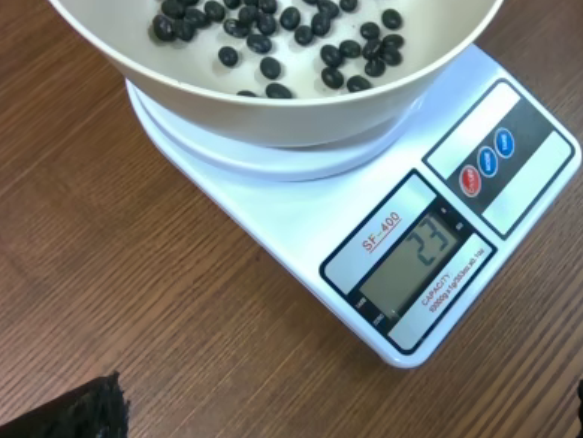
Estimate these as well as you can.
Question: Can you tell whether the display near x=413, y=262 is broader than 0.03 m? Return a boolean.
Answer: False

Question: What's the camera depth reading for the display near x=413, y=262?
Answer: Around 0.221 m

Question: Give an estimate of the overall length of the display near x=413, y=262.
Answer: Around 0.050 m

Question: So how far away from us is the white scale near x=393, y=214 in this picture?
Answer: Around 0.223 m

